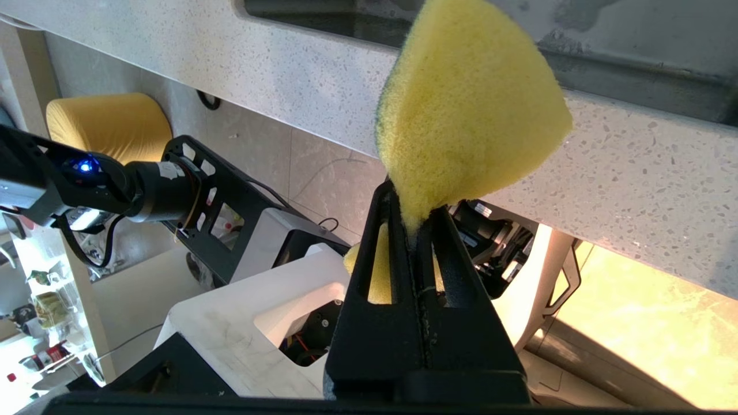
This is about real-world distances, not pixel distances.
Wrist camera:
* **measured distance point (286, 222) to point (552, 325):** 1.12 m
* **camera range to point (606, 116):** 0.25 m
* **point (96, 70) camera distance:** 2.44 m
* **camera depth of point (286, 222):** 0.49 m
* **Euclidean point (105, 68)–point (101, 355):** 1.87 m
* **camera proximity point (63, 272) vs point (105, 68):** point (63, 272)
* **depth reading for point (101, 355):** 1.39 m
* **viewer distance to point (552, 325):** 1.26 m
